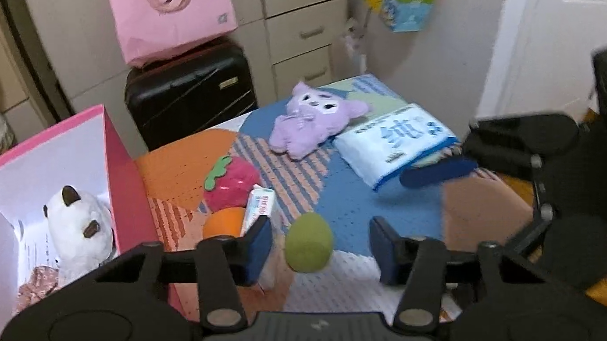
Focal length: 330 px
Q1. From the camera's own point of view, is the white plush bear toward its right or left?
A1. Left

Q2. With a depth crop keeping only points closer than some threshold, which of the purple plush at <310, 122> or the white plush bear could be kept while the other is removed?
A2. The white plush bear

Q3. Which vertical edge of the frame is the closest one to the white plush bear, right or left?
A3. Left

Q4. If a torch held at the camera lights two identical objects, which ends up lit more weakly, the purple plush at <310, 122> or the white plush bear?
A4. The purple plush

